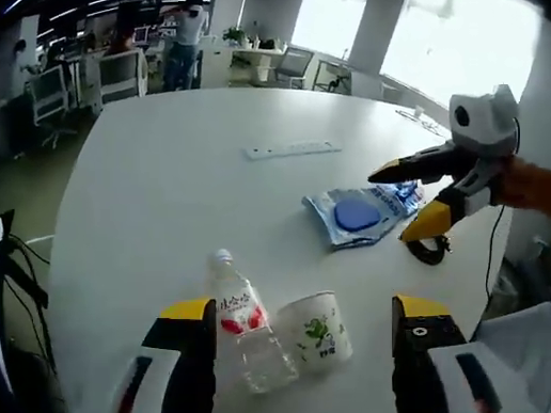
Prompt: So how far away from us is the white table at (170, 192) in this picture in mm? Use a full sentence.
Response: Along the camera's viewing axis, the white table at (170, 192) is 392 mm out.

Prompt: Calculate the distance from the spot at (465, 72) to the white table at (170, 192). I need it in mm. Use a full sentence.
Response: Going straight from the spot at (465, 72) to the white table at (170, 192) covers 2822 mm.

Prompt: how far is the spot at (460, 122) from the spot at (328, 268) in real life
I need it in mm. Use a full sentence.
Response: The direct distance between the spot at (328, 268) and the spot at (460, 122) works out to 274 mm.

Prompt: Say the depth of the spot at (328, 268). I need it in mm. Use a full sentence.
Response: The spot at (328, 268) appears at a camera distance of 331 mm.

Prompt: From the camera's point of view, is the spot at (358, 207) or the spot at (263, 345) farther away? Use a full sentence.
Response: In terms of distance to the camera, between the spot at (263, 345) and the spot at (358, 207) the larger belongs to the spot at (358, 207).

